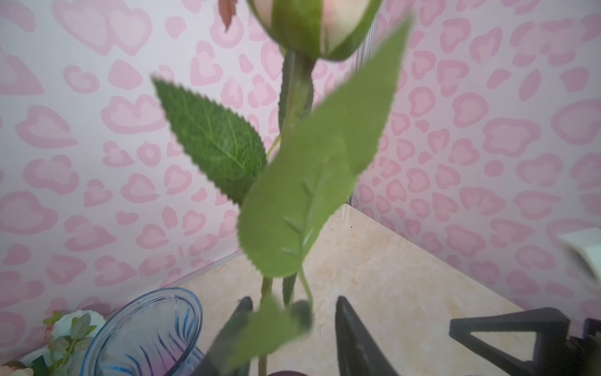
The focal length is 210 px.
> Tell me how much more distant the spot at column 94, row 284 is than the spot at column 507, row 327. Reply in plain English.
The range offset of the spot at column 94, row 284 beyond the spot at column 507, row 327 is 25.9 centimeters.
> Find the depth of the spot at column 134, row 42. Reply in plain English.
Measured from the camera, the spot at column 134, row 42 is 35.7 centimeters away.
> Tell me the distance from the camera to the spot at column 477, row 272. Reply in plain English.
The distance between the lens and the spot at column 477, row 272 is 55.7 centimeters.
